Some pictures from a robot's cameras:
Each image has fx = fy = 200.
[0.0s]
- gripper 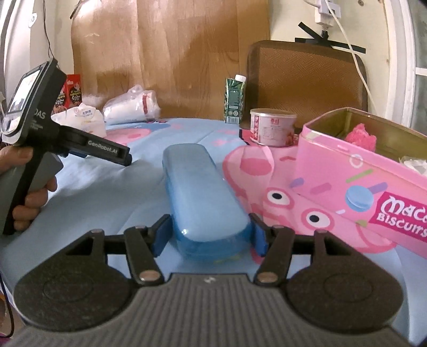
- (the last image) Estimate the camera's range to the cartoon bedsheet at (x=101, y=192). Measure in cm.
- 20.8 centimeters.
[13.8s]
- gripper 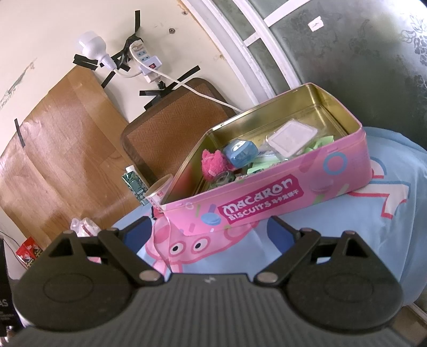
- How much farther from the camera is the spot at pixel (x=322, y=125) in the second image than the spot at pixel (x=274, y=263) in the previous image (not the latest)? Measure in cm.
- 26.6 centimeters.
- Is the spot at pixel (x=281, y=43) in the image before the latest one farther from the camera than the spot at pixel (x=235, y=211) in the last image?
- Yes.
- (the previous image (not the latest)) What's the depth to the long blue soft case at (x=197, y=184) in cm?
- 14.4 centimeters.
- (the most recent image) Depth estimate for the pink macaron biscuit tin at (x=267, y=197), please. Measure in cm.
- 22.7 centimeters.
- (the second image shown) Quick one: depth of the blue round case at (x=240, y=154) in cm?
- 33.5 centimeters.
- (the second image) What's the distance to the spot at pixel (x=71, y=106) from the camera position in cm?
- 55.2 centimeters.
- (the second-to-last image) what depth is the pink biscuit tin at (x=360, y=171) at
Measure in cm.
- 13.6 centimeters.
